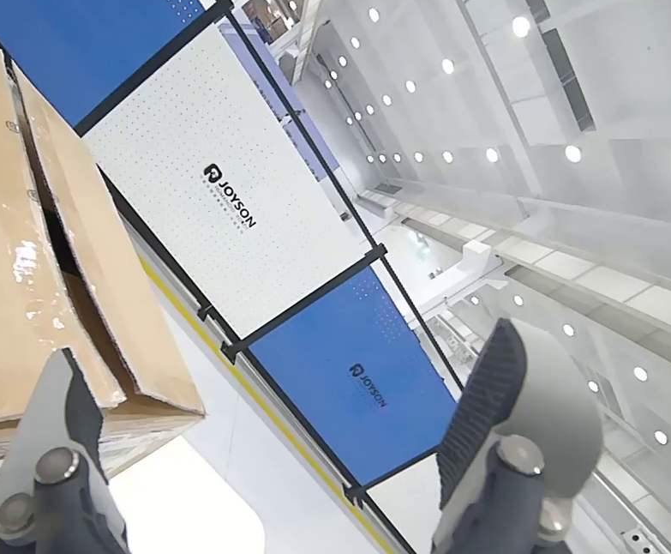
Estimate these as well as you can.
<question>Does the camera see point (x=105, y=129) from a shorter distance than point (x=370, y=338)?
A. No
B. Yes</question>
<answer>B</answer>
<question>Give the depth of point (x=338, y=417) relative to the camera.
A. 5.61 meters
B. 1.36 meters
C. 2.76 meters</question>
<answer>C</answer>
<question>Determine the distance from point (x=636, y=132) to point (x=370, y=338).
A. 10.71 meters
B. 5.77 meters
C. 19.90 meters
D. 36.96 meters</question>
<answer>B</answer>
<question>dist point (x=180, y=116) to point (x=370, y=154)?
A. 4.74 meters
B. 7.87 meters</question>
<answer>B</answer>
<question>the depth at point (x=180, y=116)?
A. 4.08 meters
B. 2.15 meters</question>
<answer>B</answer>
